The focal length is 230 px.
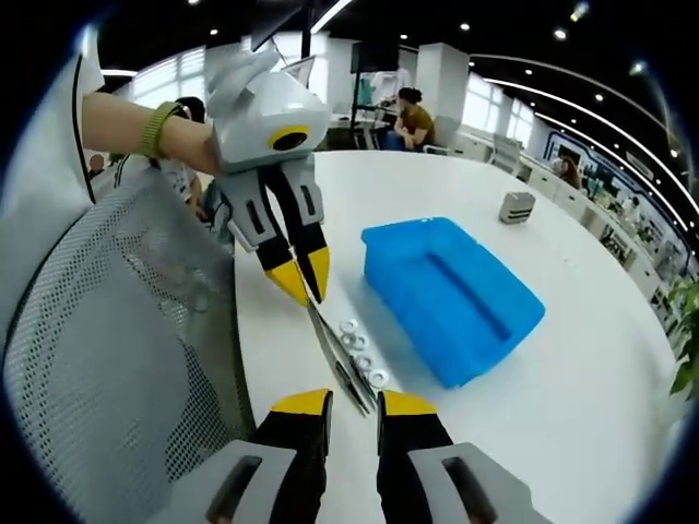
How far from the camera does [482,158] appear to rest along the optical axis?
7.619 ft

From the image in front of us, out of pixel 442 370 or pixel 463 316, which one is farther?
pixel 463 316

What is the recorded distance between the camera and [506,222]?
1.299 ft

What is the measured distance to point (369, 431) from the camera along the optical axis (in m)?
0.14

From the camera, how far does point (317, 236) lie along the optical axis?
0.18 metres

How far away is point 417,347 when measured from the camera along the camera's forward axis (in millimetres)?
186

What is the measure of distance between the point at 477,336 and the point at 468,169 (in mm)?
751

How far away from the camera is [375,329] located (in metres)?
0.20

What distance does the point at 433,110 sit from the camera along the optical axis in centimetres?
270.6

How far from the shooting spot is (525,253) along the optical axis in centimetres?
32.5

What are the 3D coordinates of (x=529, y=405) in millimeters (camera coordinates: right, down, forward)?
(164, 118, 142)

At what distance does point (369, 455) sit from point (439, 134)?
238.8 centimetres

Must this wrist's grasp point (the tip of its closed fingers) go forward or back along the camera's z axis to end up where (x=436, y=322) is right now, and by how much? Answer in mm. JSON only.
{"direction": "forward", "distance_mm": 27}

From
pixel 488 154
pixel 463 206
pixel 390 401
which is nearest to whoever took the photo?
pixel 390 401

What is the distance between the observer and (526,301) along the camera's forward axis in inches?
6.87

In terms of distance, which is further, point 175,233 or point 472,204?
point 472,204

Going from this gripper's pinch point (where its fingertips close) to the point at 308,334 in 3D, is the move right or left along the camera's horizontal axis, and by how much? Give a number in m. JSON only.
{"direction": "left", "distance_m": 0.042}

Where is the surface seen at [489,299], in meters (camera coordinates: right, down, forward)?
(0.147, 0.023, 0.216)

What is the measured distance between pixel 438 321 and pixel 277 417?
12.0 centimetres

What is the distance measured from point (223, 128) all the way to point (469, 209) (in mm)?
457

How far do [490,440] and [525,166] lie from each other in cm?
299.3

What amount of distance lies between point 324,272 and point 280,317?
0.197ft

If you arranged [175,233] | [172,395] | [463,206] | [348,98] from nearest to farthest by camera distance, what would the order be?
[172,395], [175,233], [463,206], [348,98]

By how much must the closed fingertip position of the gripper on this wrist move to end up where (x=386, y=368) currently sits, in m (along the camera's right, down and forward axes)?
(0.023, 0.011, 0.050)

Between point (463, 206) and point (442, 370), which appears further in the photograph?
point (463, 206)

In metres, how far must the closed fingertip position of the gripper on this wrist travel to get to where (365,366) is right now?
0.05

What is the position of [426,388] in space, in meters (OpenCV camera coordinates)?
(0.059, 0.087, 0.163)
